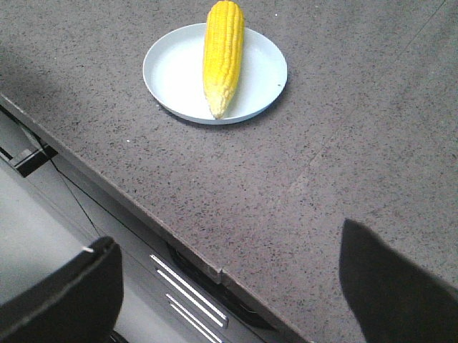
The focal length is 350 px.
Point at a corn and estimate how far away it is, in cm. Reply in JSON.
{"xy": [225, 19], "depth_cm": 44.5}
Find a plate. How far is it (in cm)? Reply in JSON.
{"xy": [172, 63], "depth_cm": 47.4}
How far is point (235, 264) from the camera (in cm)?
32.5
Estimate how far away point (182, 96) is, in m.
0.440
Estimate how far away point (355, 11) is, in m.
0.570
